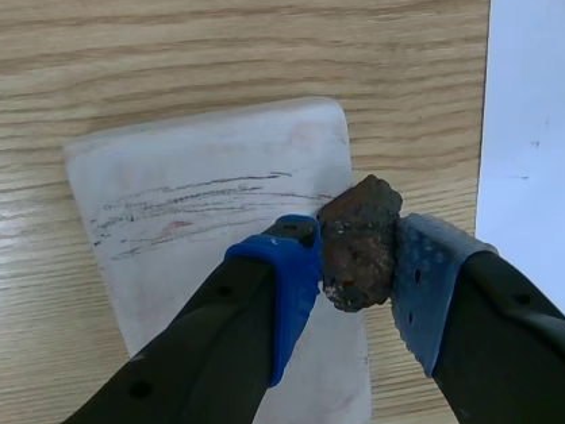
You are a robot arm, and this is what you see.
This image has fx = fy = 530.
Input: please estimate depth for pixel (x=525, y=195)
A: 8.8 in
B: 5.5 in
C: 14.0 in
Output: B
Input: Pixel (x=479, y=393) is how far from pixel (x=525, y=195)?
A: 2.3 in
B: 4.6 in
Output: A
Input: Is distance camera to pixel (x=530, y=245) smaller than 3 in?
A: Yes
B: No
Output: B
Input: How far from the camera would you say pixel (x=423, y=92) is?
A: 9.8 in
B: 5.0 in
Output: B
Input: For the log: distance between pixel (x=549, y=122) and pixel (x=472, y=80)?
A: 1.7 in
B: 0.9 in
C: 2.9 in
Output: B
